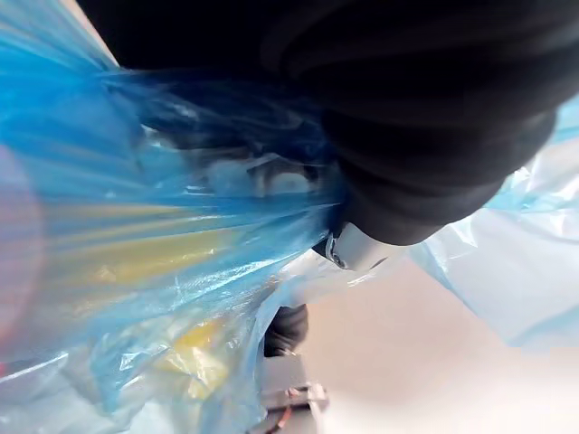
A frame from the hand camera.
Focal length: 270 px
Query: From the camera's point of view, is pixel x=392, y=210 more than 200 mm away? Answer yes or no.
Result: No.
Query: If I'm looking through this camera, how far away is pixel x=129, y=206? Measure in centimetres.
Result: 12.5 cm.
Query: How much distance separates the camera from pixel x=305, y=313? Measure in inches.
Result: 7.5 in.
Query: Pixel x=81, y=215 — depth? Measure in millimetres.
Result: 128 mm.
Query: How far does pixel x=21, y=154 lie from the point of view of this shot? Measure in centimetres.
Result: 12.7 cm.
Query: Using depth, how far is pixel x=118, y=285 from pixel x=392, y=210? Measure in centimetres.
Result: 12.6 cm.
